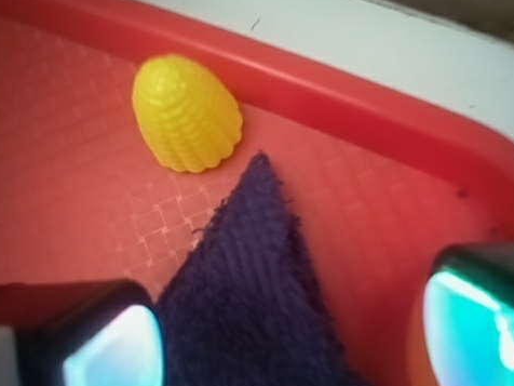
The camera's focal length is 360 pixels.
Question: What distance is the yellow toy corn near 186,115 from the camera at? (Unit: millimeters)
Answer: 94 millimeters.

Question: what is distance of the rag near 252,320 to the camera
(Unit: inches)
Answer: 3.9 inches.

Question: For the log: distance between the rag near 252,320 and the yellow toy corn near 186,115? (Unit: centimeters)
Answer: 5.9 centimeters.

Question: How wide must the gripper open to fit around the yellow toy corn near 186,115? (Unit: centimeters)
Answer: 2.8 centimeters.

